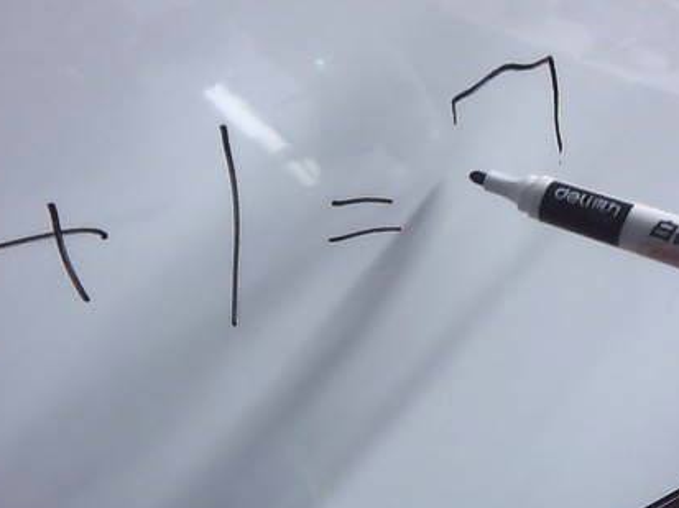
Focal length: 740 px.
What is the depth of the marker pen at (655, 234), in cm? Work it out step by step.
Physical span ≈ 1.4 cm
Opposite edges: (648, 255), (663, 211)
Span in pixels = √((663 - 648)² + (255 - 211)²) = 46 px
Depth = focal length × physical span / span in pixels = 740 × 1.4 / 46 = 22.5 cm
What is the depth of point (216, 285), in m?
0.244
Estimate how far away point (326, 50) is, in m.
0.220
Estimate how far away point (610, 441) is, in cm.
46.7
